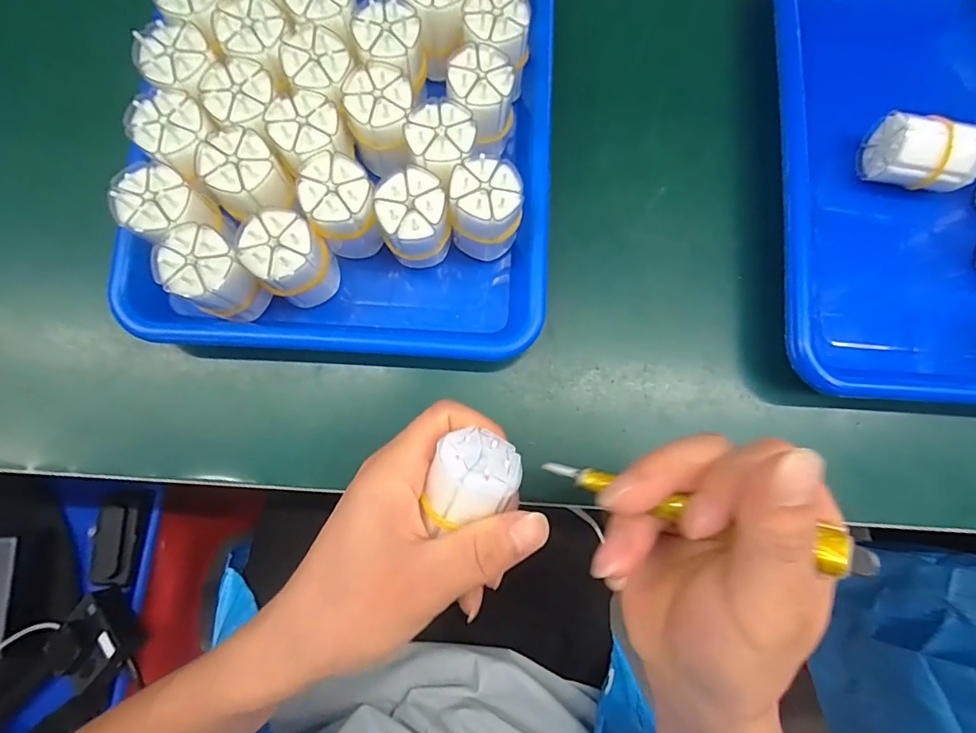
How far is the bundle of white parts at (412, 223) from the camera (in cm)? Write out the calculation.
Opposite edges: (414, 166), (414, 268)
Real size ≈ 5.9 cm
Apparent size = 268 − 166 = 102 px
Focal length ≈ 480 px
Distance from the camera = focal length × real size / apparent size = 480 × 5.9 / 102 = 27.8 cm
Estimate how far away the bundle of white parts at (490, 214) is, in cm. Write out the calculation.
Opposite edges: (484, 154), (484, 261)
Real size ≈ 6.3 cm
Apparent size = 261 − 154 = 107 px
Distance from the camera = focal length × real size / apparent size = 480 × 6.3 / 107 = 28.3 cm
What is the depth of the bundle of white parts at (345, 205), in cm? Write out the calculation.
Opposite edges: (340, 153), (340, 256)
Real size ≈ 6.0 cm
Apparent size = 256 − 153 = 103 px
Distance from the camera = focal length × real size / apparent size = 480 × 6.0 / 103 = 28.0 cm
